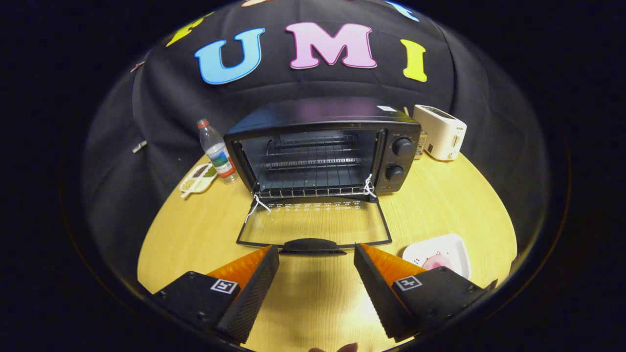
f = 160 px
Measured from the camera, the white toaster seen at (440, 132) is 371 mm away.
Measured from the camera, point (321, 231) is 295 mm away.
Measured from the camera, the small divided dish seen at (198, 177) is 471 mm away.
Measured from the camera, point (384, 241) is 254 mm away.
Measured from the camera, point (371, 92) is 575 mm away.
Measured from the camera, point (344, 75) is 517 mm away.
